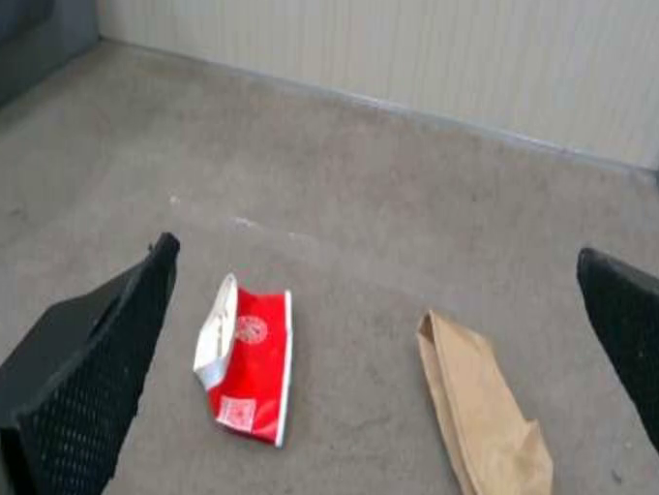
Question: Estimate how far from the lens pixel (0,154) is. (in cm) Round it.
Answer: 78 centimetres or so.

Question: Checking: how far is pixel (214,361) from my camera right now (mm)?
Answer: That's 468 millimetres.

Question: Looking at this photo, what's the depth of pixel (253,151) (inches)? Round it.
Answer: Maybe 34 inches.

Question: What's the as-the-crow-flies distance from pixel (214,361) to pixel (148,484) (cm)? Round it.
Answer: It's about 10 centimetres.

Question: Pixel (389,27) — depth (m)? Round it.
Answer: Roughly 0.96 metres from the viewpoint.

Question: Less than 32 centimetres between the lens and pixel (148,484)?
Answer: nope

